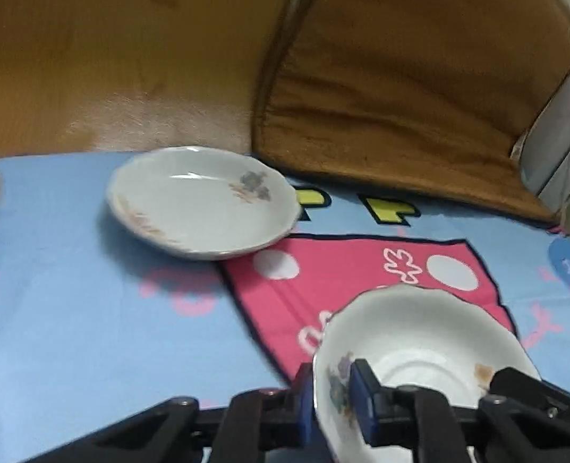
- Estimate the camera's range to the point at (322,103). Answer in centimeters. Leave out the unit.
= 35.8
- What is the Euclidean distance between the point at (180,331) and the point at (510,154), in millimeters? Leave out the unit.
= 490
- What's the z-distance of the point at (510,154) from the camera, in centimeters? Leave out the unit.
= 47.5
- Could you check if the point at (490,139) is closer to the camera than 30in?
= Yep.
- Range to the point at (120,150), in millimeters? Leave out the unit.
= 301
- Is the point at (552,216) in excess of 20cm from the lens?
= Yep.
